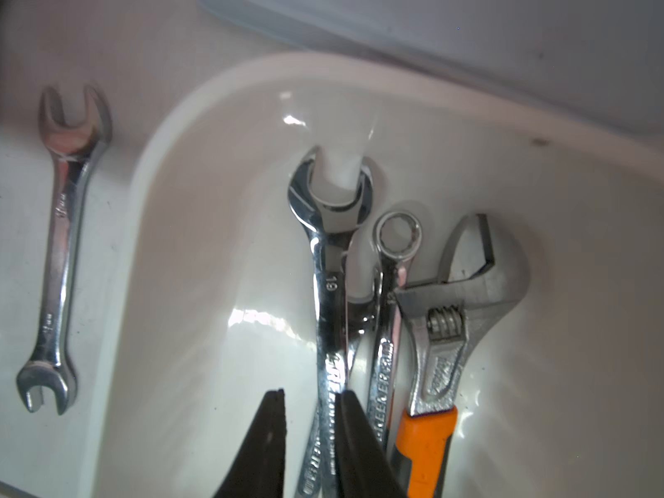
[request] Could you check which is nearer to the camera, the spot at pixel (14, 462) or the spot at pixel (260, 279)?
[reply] The spot at pixel (260, 279).
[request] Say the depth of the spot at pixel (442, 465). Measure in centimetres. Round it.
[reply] Roughly 15 centimeters.
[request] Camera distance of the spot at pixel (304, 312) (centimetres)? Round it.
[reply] Roughly 15 centimeters.
